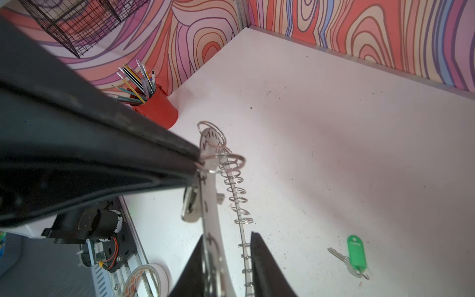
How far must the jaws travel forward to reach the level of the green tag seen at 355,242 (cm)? The green tag seen at 355,242 is 12.9 cm ahead.
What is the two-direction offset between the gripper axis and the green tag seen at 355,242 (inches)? Go 8.5 in right and 7.0 in down.
